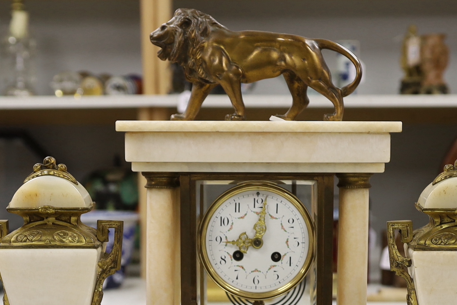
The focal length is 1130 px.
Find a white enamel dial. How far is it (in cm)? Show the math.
Position in the image: (257, 241)
Endpoints: (242, 184), (270, 297)
Span in pixels = √((270 − 242)² + (297 − 184)²) = 116 px
Physical span ≈ 10.8 cm
Depth = focal length × physical span / span in pixels = 1130 × 10.8 / 116 = 105.2 cm
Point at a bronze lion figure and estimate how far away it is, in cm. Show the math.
Position in the image: (248, 63)
Endpoints: (150, 39), (357, 84)
Span in pixels = √((357 − 150)² + (84 − 39)²) = 212 px
Physical span ≈ 19.7 cm
Depth = focal length × physical span / span in pixels = 1130 × 19.7 / 212 = 105.0 cm
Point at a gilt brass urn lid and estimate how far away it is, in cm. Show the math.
Position in the image: (51, 210)
Endpoints: (44, 158), (55, 247)
Span in pixels = √((55 − 44)² + (247 − 158)²) = 90 px
Physical span ≈ 7.7 cm
Depth = focal length × physical span / span in pixels = 1130 × 7.7 / 90 = 96.7 cm
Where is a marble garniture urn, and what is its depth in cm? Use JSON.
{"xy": [455, 296], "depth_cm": 96.3}
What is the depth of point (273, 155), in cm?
101.5
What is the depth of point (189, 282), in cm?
104.0
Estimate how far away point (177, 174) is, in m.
1.036
